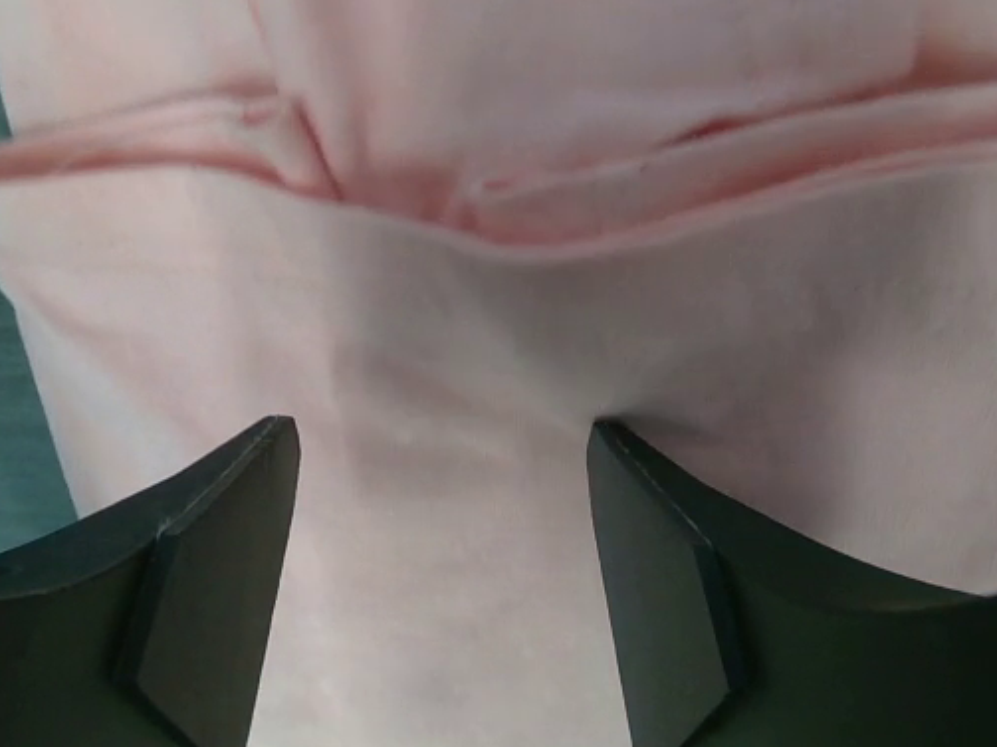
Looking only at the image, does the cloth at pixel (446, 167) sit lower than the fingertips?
no
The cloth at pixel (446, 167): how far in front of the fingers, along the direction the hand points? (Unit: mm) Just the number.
31
